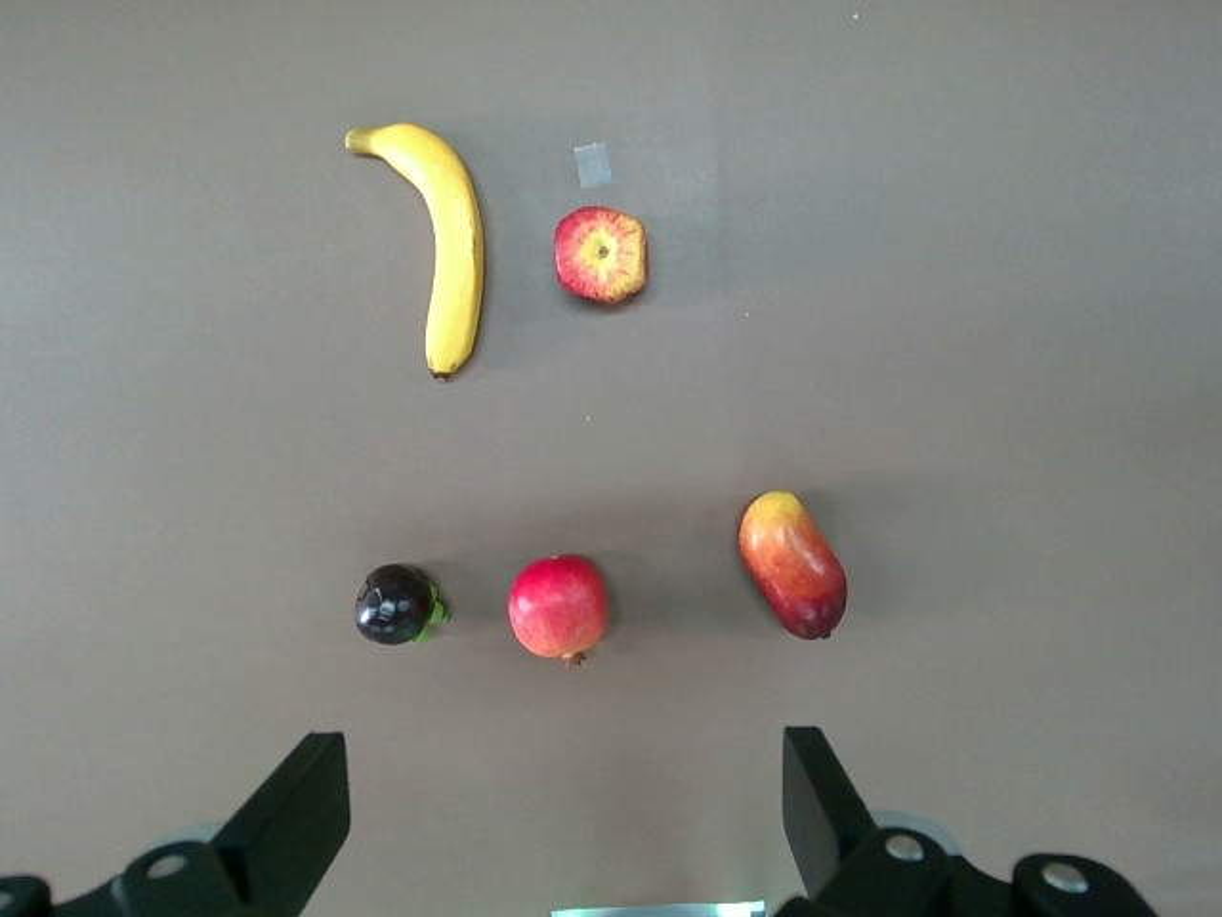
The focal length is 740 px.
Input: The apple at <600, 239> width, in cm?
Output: 6.6 centimeters
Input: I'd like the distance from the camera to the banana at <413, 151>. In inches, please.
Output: 21.1 inches
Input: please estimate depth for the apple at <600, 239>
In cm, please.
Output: 52.3 centimeters
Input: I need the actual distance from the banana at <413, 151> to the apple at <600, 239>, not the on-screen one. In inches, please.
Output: 6.1 inches
